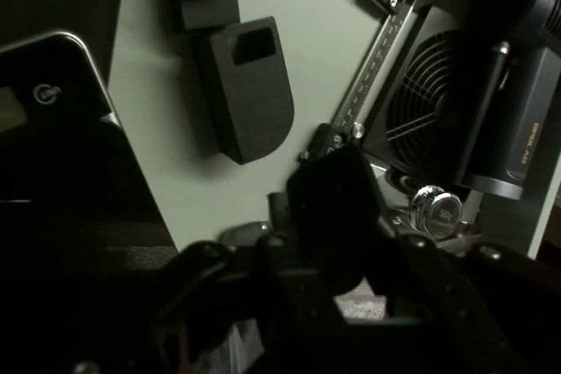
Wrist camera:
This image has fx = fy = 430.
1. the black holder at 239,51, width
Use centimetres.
5.4
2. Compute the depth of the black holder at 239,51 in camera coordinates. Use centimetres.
25.9
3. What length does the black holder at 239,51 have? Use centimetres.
8.0
